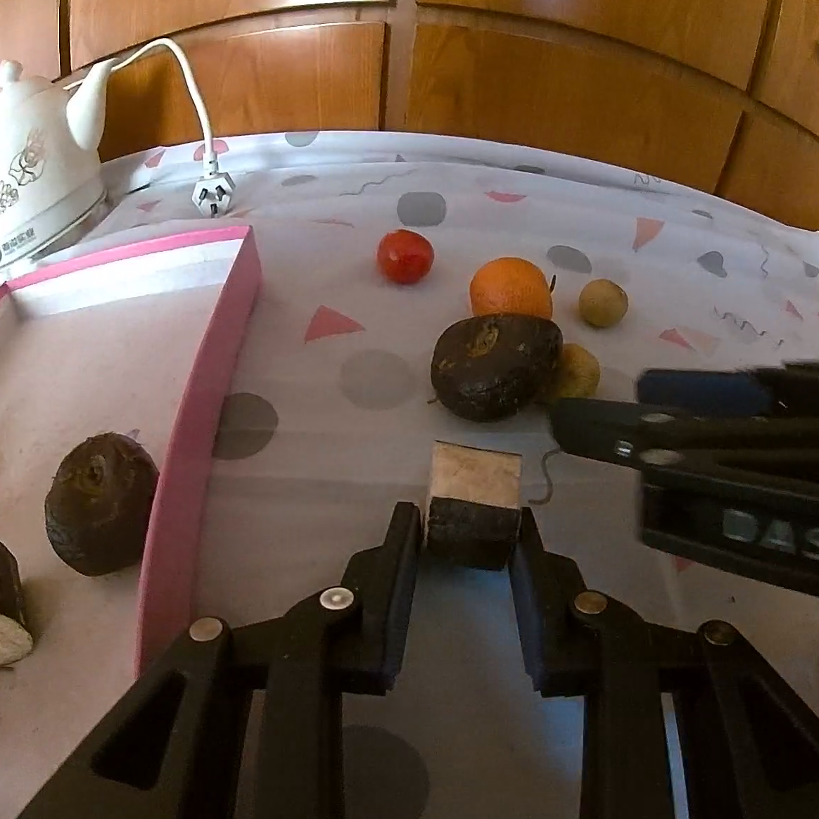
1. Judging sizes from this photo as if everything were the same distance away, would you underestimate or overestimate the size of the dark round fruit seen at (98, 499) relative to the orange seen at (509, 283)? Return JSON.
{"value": "overestimate"}
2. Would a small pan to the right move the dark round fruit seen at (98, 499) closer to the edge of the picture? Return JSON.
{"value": "yes"}
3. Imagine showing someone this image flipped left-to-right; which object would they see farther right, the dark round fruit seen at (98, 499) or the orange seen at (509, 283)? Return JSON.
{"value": "the dark round fruit"}
